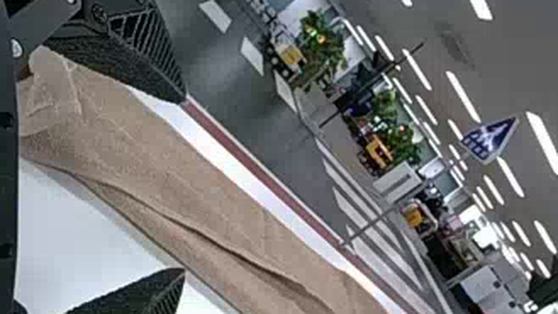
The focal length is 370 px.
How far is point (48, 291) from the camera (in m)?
0.219
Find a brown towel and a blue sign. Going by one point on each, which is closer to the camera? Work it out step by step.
Brown towel: at (107, 141), depth ≈ 31.2 cm
Blue sign: at (485, 140), depth ≈ 329.9 cm
Depths: 31.2 < 329.9
Answer: brown towel
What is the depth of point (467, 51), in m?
5.279
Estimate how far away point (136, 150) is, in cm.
33.7
